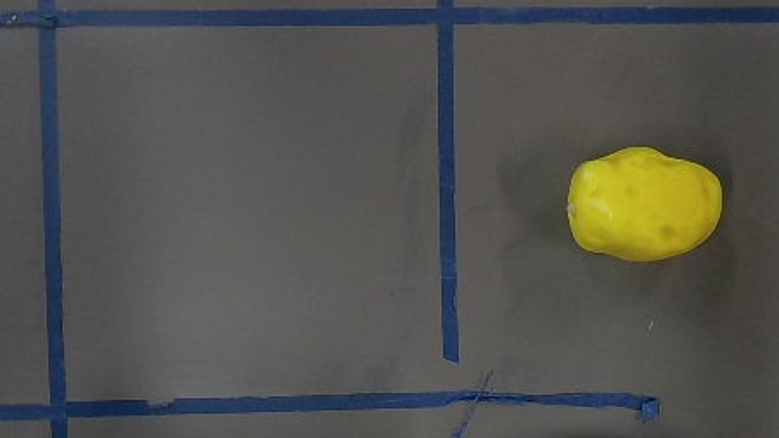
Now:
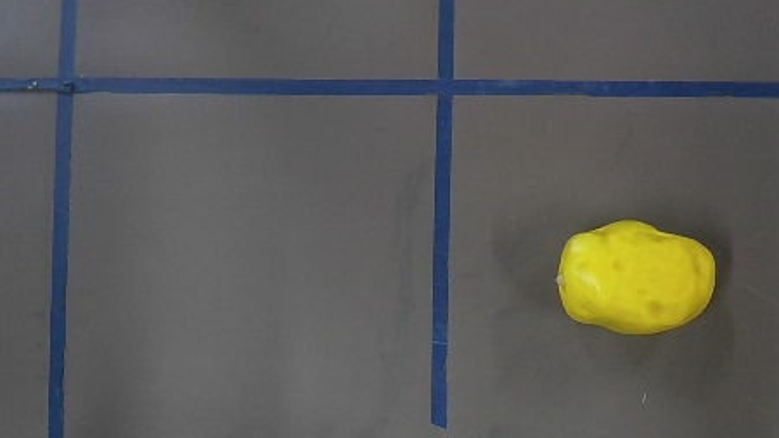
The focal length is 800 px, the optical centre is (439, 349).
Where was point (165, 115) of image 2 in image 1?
[155, 49]
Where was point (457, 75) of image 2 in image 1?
[457, 3]
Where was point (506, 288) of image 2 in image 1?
[513, 220]
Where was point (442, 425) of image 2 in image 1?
[454, 359]
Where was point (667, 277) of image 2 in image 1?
[678, 201]
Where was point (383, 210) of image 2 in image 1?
[386, 144]
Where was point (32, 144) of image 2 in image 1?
[14, 83]
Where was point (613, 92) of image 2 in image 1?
[613, 19]
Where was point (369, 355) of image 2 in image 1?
[378, 292]
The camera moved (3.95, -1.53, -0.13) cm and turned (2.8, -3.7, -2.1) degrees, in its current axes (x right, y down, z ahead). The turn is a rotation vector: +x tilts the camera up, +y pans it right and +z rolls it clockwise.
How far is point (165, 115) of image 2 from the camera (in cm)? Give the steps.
Match in image 1: (155, 49)
Lens distortion: small
Without the rotation = (155, 49) rotated by (-2.8, 3.7, 2.1) degrees = (226, 89)
Shift in x = 226 − 165 = 61 px
Pixels from centre = 226 − 439 = -213 px
Depth = (focal length × move right − pixels from centre × move ahead) ÷ shift = (800 × 3.95 − (-213) × (-0.13)) ÷ 61 = (3160 − 27.69) ÷ 61 = 3132.31 ÷ 61 = 51.3 cm
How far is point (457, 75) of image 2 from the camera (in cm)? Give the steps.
Match in image 1: (457, 3)
Lens distortion: small
Without the rotation = (457, 3) rotated by (-2.8, 3.7, 2.1) degrees = (520, 49)
Shift in x = 520 − 457 = 63 px
Pixels from centre = 520 − 439 = 81 px
Depth = (focal length × move right − pixels from centre × move ahead) ÷ shift = (800 × 3.95 − 81 × (-0.13)) ÷ 63 = (3160 − (-10.53)) ÷ 63 = 3170.53 ÷ 63 = 50.3 cm
